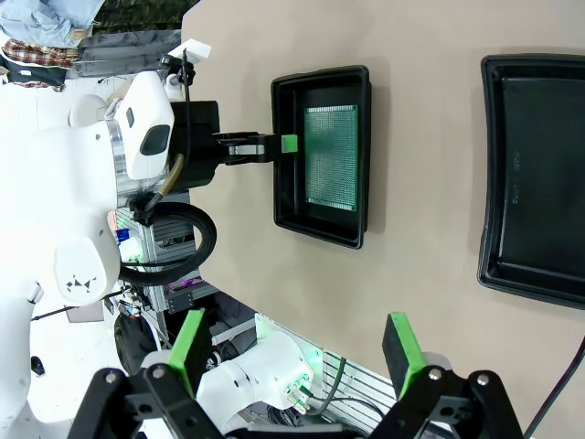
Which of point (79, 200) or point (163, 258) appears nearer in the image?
point (79, 200)

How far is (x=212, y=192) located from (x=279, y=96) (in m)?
0.278

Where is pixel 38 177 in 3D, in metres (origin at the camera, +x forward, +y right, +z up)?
(0.196, -0.195, 0.039)

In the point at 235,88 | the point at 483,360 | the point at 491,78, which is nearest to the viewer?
the point at 491,78

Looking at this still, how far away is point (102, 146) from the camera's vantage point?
228 mm

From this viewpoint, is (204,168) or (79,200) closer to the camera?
(79,200)

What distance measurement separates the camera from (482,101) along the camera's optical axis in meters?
0.238

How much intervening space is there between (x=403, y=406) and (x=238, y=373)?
0.635 meters

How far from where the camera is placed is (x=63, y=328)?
2236mm

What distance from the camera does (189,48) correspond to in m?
0.253

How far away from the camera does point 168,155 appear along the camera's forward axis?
0.870ft

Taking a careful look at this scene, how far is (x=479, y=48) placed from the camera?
0.224 meters

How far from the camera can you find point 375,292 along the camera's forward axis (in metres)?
0.373

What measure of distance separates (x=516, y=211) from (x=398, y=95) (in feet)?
0.525

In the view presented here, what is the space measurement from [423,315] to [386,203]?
0.130 m

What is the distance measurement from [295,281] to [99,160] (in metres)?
0.324

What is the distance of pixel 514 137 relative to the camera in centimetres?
22.3

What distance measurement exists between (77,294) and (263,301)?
0.351m

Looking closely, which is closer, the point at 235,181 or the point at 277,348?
the point at 235,181

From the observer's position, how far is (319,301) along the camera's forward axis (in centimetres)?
44.8

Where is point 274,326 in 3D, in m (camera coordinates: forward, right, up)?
(0.770, -0.042, -0.240)

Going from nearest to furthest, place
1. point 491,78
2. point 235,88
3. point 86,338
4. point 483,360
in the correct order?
point 491,78 → point 483,360 → point 235,88 → point 86,338

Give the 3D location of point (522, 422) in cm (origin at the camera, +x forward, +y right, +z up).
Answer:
(24.5, 25.1, -21.1)
